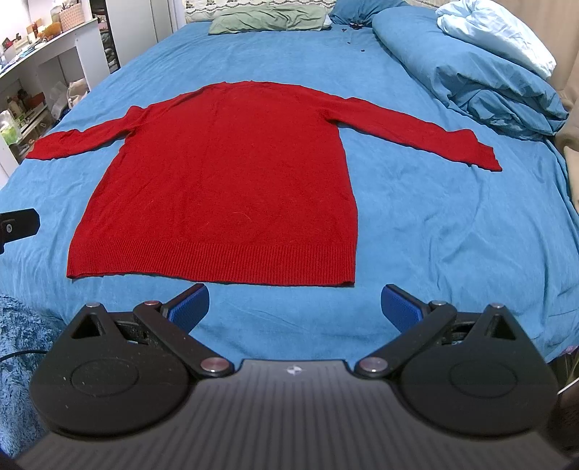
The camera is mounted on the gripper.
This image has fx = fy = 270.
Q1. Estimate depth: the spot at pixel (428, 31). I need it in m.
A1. 0.665 m

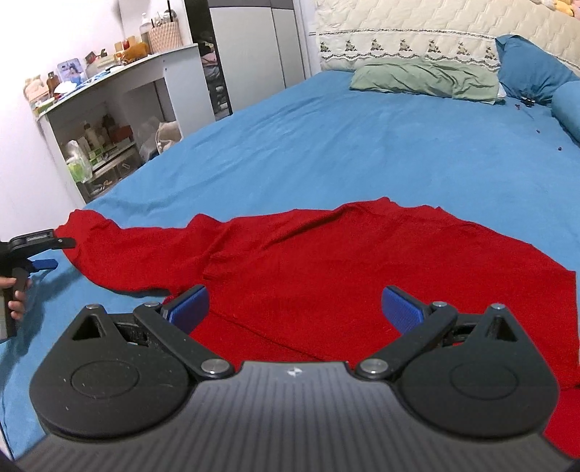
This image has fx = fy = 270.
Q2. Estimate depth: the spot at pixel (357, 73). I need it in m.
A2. 0.954 m

